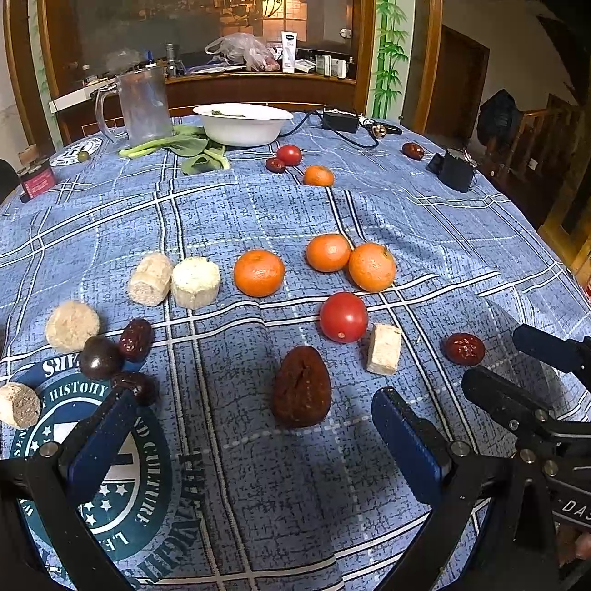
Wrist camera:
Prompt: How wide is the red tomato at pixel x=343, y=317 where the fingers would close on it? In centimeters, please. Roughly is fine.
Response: approximately 3 cm

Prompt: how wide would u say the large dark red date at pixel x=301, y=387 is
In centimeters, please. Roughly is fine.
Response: approximately 3 cm

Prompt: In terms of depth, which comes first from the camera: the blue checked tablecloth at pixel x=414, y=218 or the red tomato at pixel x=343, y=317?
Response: the red tomato

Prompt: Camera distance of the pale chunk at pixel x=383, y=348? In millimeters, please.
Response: approximately 139 mm

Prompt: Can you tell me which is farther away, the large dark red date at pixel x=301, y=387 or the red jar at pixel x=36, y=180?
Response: the red jar

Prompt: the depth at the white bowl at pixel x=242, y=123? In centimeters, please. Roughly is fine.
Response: approximately 32 cm

